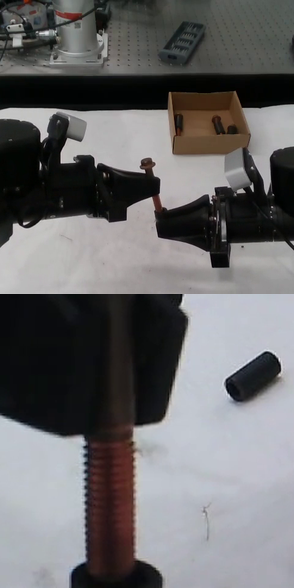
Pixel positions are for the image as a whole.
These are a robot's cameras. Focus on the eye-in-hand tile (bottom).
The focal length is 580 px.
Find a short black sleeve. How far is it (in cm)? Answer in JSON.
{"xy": [254, 375], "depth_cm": 37.1}
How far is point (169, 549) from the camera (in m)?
0.300
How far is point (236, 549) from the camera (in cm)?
28.4
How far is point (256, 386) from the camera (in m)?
0.371
